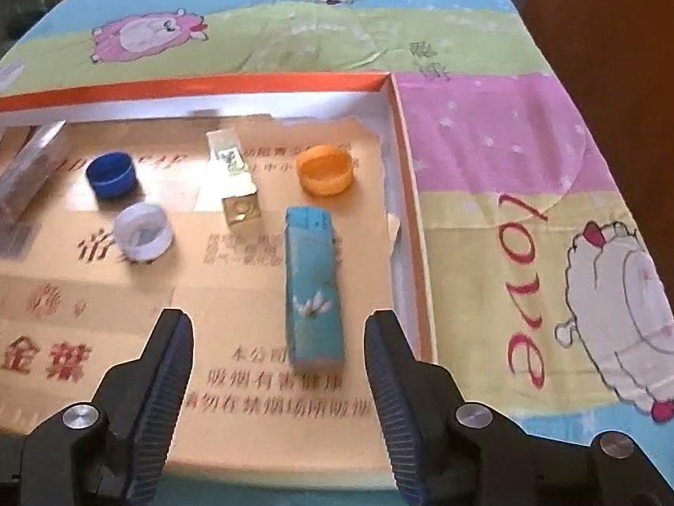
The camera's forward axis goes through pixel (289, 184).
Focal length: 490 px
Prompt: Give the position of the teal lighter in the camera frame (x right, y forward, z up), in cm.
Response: [1.3, 20.9, -3.8]

